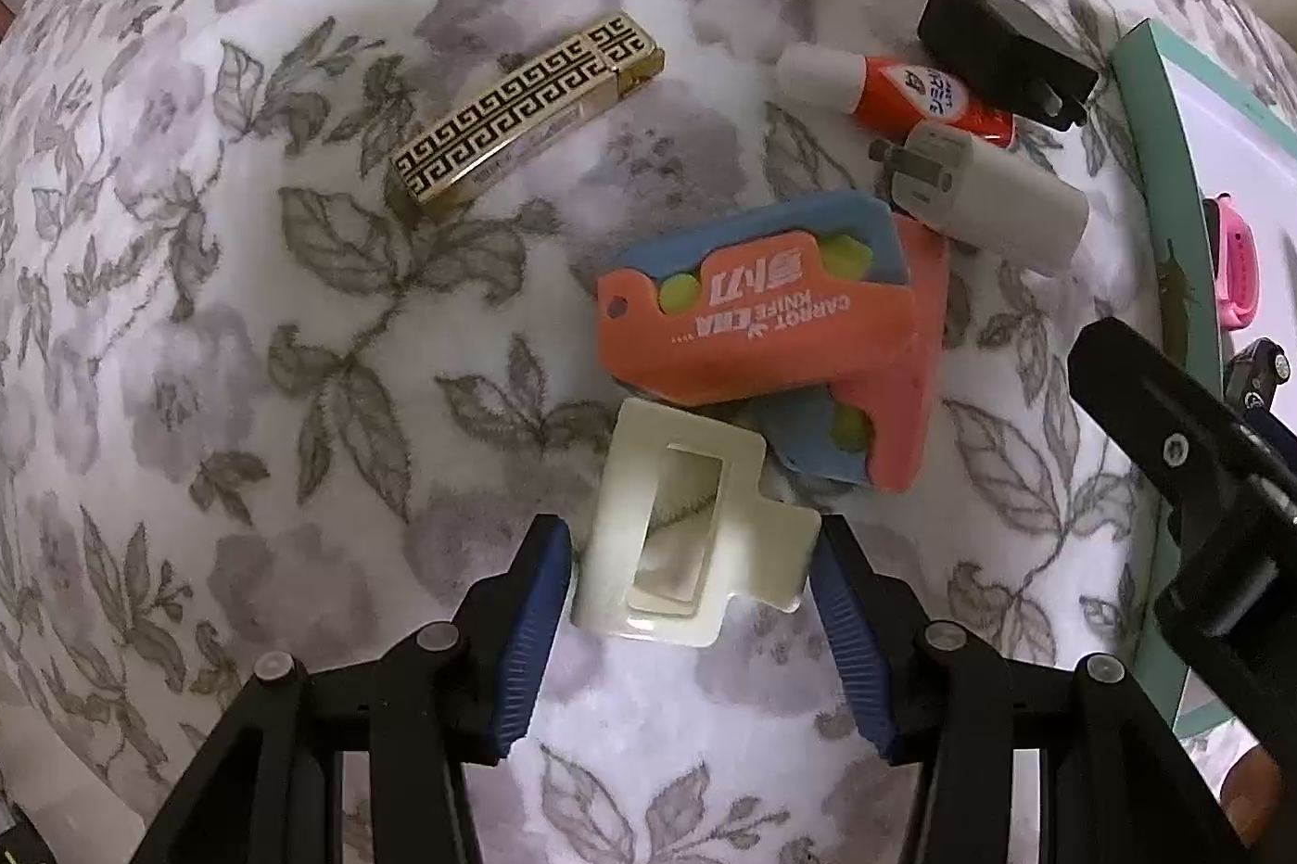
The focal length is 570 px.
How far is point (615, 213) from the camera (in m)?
0.148
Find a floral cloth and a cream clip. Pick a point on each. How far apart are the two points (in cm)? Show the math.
Floral cloth: at (241, 412), depth ~ 13.3 cm
Cream clip: at (751, 542), depth ~ 11.3 cm
Gap in the image plane ~ 14.9 cm
Depth gap = 13.3 - 11.3 = 2.0 cm
Total distance = sqrt(gap in the image plane**2 + depth gap**2) = sqrt(14.9**2 + 2.0**2) = 15.0 cm
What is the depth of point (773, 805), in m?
0.135
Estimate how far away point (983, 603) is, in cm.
14.5
